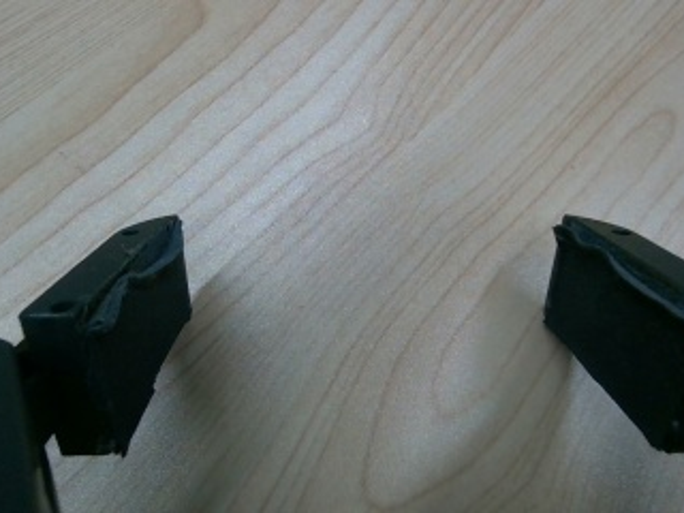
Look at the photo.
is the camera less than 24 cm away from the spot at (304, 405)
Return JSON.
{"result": true}
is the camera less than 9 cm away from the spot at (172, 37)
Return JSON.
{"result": false}
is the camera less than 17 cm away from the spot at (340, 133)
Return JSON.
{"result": true}
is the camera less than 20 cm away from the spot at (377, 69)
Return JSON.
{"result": true}
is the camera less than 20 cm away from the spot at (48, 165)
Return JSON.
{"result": true}
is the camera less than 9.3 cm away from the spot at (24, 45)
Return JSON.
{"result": false}
